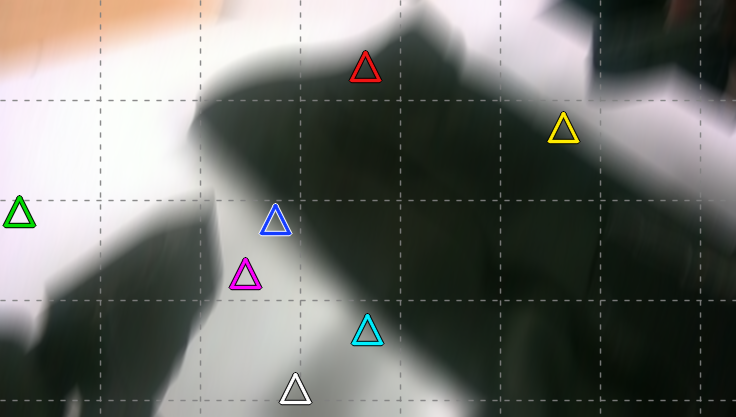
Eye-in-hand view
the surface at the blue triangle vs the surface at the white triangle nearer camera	surface at the white triangle
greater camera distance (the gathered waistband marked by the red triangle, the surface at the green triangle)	gathered waistband marked by the red triangle
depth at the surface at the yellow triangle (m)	0.25
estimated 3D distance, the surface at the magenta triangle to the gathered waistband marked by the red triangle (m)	0.14
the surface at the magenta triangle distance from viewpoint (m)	0.16
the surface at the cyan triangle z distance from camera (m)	0.16
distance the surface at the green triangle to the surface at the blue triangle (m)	0.10
